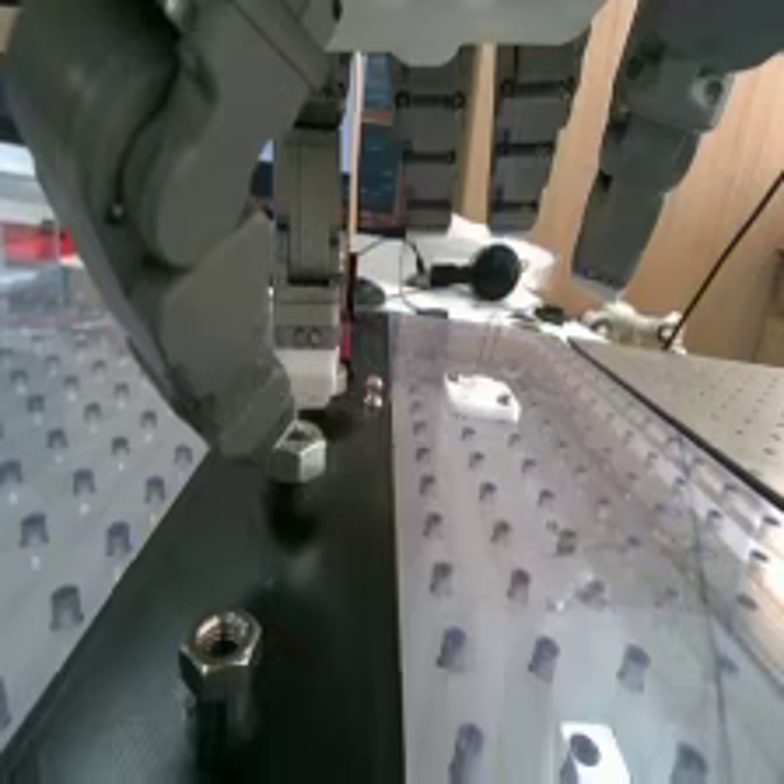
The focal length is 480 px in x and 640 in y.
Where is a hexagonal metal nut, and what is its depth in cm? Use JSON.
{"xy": [218, 656], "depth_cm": 8.9}
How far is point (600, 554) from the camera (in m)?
0.165
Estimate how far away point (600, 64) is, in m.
2.445
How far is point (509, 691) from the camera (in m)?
0.112
